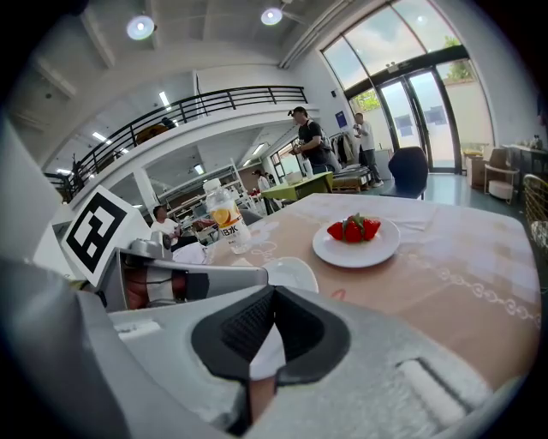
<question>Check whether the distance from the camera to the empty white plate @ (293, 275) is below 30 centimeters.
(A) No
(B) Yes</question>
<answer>(B) Yes</answer>
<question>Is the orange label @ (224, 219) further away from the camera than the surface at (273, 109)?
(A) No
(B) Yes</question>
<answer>(A) No</answer>
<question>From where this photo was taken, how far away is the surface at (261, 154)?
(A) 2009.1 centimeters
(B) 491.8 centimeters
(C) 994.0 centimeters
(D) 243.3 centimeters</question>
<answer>(B) 491.8 centimeters</answer>
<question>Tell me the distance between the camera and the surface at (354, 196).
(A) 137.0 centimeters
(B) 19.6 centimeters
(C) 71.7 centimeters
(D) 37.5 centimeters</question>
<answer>(D) 37.5 centimeters</answer>
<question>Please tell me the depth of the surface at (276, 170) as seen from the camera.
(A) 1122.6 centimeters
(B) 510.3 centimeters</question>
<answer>(B) 510.3 centimeters</answer>
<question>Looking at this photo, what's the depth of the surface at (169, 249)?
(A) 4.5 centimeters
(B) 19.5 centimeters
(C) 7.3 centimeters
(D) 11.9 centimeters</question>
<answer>(D) 11.9 centimeters</answer>
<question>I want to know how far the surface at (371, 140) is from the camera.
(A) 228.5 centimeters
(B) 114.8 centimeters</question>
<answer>(A) 228.5 centimeters</answer>
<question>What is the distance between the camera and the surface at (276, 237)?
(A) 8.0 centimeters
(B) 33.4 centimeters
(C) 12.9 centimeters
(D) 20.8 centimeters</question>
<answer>(B) 33.4 centimeters</answer>
